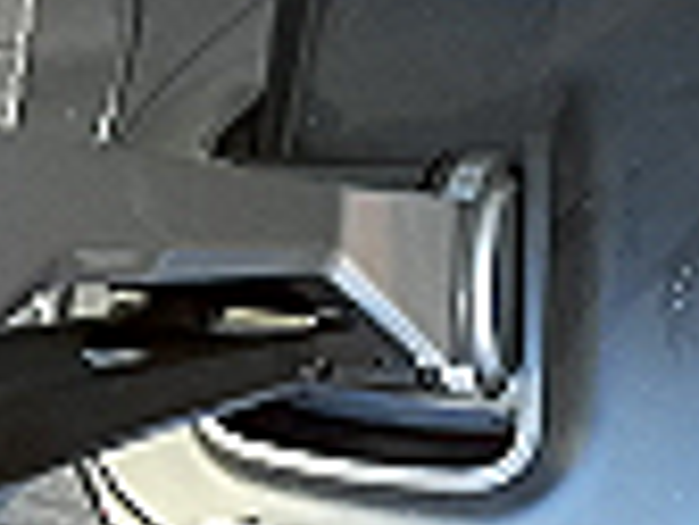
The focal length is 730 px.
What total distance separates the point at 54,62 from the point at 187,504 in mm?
350

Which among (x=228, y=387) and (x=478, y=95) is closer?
(x=228, y=387)

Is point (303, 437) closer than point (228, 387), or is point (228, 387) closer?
point (228, 387)

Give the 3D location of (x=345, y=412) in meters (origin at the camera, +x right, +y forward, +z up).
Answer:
(-0.001, 0.472, -0.096)

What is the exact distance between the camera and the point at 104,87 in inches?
22.41

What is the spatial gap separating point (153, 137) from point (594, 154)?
0.311 meters

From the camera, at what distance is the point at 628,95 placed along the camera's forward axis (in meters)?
0.391

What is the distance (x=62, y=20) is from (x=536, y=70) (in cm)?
37.4

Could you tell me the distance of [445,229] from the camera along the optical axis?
12.53 inches

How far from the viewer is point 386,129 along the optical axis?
1.594 feet

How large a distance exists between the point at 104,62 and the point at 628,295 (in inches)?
16.51

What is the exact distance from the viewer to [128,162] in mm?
178

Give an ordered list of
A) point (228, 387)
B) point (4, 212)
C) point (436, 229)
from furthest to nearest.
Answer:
1. point (436, 229)
2. point (228, 387)
3. point (4, 212)

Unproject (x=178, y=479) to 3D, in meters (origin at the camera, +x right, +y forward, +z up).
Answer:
(-0.108, 0.496, -0.141)

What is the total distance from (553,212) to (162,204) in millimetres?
270

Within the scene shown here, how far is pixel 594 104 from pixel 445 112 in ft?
0.344

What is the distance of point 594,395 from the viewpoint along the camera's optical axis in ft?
1.255

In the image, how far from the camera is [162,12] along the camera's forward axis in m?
0.552

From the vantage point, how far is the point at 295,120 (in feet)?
1.689

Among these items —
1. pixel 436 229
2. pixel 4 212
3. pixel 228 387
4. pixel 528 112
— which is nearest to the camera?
pixel 4 212

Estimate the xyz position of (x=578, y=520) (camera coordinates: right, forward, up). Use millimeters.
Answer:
(123, 380, -139)

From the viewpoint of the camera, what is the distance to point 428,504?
0.418 metres
